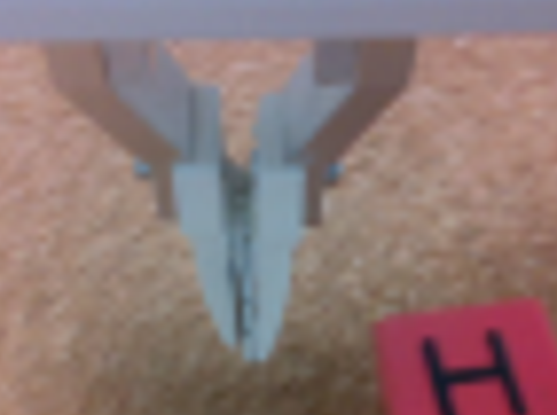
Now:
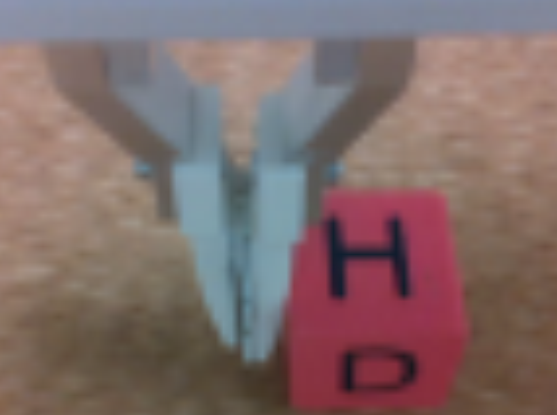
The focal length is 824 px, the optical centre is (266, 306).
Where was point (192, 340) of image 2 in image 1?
out of view
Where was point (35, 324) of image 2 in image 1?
out of view
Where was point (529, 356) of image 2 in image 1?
out of view
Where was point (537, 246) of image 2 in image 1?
out of view
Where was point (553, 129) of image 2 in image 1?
out of view
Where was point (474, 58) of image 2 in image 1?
out of view
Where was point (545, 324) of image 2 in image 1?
out of view
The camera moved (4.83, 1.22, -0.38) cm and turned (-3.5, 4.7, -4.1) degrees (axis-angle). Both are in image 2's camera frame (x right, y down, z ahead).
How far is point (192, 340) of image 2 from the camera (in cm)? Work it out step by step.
In image 1: out of view, so can't triangulate
Estimated depth ≈ 19.9 cm
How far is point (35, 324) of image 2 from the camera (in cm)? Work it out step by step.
In image 1: out of view, so can't triangulate
Estimated depth ≈ 20.3 cm
